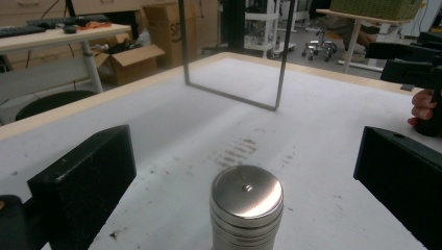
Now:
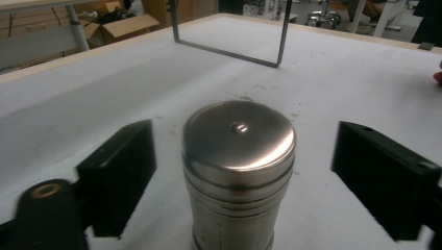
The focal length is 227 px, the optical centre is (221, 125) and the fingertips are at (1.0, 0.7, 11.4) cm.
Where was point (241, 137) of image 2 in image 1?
[248, 194]
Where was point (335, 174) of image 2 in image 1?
[321, 210]
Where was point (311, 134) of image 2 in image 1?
[303, 175]
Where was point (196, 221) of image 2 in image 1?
[215, 249]
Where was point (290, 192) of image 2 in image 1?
[284, 225]
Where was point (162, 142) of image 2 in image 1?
[180, 181]
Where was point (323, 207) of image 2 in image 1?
[311, 238]
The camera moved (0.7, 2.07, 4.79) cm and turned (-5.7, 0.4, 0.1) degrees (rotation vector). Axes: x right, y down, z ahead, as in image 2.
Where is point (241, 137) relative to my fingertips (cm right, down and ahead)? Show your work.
Match in image 1: (248, 194)
Lens distortion: small
Without the rotation = (248, 194) rotated by (5.7, -0.4, -0.1) degrees = (246, 170)
Shift in y = 170 - 137 = 33 px
Pixels from centre = 170 - 125 = 45 px
Depth = (focal length × move down - pixels from centre × move ahead) / shift = (227 × 2.07 - 45 × 4.79) / 33 = (469.89 - 215.55) / 33 = 254.34 / 33 = 7.7 cm
Right of the camera = (x - centre x) × depth / focal length = (241 - 221) × 7.7 / 227 = 0.7 cm
Down from the camera = (y - centre y) × depth / focal length = (137 - 125) × 7.7 / 227 = 0.4 cm
Offset = (right, down, depth) - fingertips = (0.7, 0.4, 7.7) - (1.0, 0.7, 11.4) = (-0.3, -0.3, -3.7) cm
Between the fingers? maybe
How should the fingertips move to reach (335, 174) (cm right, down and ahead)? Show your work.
Match in image 1: (321, 210)
Lens distortion: small
Without the rotation = (321, 210) rotated by (5.7, -0.4, -0.1) degrees = (316, 185)
Shift in x = 316 - 335 = -19 px
Pixels from centre = 316 - 221 = 95 px
Depth = (focal length × move right - pixels from centre × move ahead) / shift = (227 × 0.7 - 95 × 4.79) / (-19) = (158.9 - 455.05) / (-19) = -296.15 / (-19) = 15.6 cm
Right of the camera = (x - centre x) × depth / focal length = (335 - 221) × 15.6 / 227 = 7.8 cm
Down from the camera = (y - centre y) × depth / focal length = (174 - 125) × 15.6 / 227 = 3.4 cm
Offset = (right, down, depth) - fingertips = (7.8, 3.4, 15.6) - (1.0, 0.7, 11.4) = (6.8, 2.7, 4.2) cm
Between the fingers? no
